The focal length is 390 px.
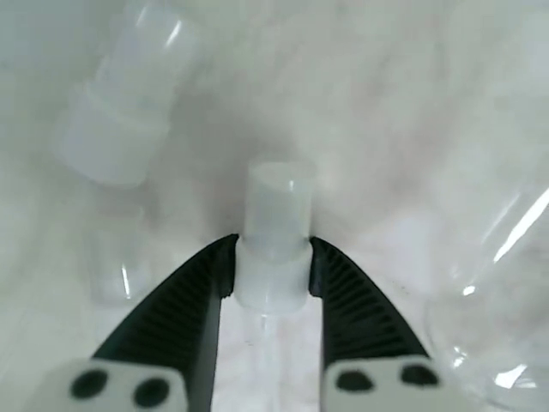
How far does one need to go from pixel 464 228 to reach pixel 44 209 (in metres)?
0.150

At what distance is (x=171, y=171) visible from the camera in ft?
0.429

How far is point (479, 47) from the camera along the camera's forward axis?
11.4 centimetres

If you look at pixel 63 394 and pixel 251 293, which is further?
pixel 251 293

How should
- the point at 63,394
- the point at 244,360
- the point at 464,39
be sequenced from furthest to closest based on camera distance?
1. the point at 244,360
2. the point at 464,39
3. the point at 63,394

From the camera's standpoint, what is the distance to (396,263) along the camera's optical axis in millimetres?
149

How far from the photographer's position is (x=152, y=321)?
9.5 cm

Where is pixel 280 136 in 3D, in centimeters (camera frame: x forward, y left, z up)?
(12.6, 0.0, 2.3)

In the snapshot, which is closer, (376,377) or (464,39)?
(376,377)

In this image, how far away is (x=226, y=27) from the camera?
0.110 m

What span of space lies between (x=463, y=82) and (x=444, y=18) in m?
0.020

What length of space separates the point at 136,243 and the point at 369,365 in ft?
0.324

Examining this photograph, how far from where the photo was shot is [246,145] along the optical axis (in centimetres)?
12.8

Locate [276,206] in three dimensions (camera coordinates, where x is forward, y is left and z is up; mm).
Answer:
(123, 2, 0)

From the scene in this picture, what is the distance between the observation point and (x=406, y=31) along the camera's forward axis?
0.366ft

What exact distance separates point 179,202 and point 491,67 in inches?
4.29

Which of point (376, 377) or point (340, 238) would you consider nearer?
point (376, 377)

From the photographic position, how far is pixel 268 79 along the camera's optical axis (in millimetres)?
118

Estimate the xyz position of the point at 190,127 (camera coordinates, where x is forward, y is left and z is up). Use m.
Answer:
(0.124, 0.029, 0.025)

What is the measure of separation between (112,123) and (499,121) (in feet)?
0.400

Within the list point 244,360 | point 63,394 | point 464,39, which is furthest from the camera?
point 244,360

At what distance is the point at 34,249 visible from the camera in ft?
0.466

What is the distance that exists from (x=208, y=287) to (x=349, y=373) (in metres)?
0.048
